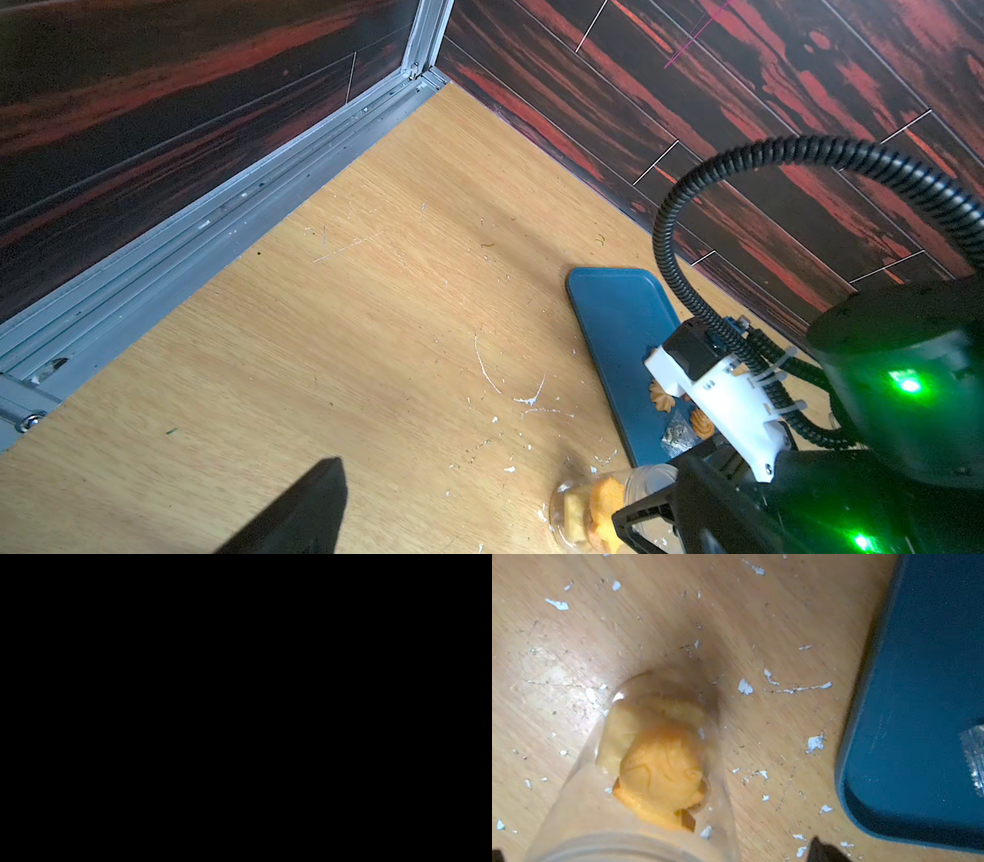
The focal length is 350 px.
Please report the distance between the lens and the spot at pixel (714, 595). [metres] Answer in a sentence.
The depth is 0.169 meters.
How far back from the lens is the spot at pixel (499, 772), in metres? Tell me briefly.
About 0.178 meters.
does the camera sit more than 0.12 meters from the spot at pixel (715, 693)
Yes.
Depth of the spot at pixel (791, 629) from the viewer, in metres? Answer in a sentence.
I'd estimate 0.182 meters.
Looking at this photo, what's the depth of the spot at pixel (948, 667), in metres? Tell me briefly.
Approximately 0.203 meters.
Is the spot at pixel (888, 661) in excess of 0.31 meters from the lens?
No.
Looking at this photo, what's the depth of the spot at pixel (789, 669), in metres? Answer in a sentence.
I'd say 0.190 meters.
